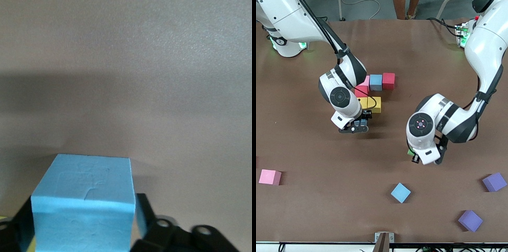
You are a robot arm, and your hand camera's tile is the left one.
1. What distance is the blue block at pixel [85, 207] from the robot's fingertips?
approx. 50 millimeters
